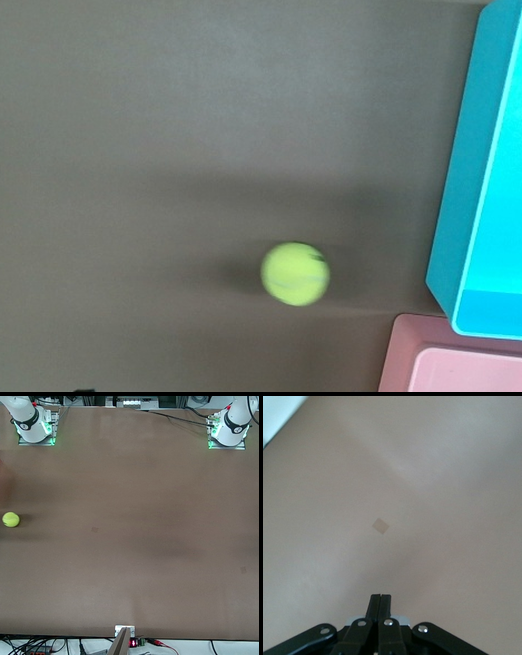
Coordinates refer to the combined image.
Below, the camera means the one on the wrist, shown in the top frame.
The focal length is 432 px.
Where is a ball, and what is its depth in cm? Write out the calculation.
Position in the image: (295, 274)
Edge pixels: (261, 273), (330, 273)
Span in the image = 330 - 261 = 69 px
Physical span ≈ 7.5 cm
Depth = focal length × physical span / span in the image = 432 × 7.5 / 69 = 47.0 cm
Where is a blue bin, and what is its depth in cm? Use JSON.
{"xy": [454, 234], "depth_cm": 43.2}
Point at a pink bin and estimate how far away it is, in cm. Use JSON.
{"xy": [399, 368], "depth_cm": 47.9}
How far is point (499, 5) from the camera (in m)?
0.380
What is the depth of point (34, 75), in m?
0.445
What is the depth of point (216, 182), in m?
0.475
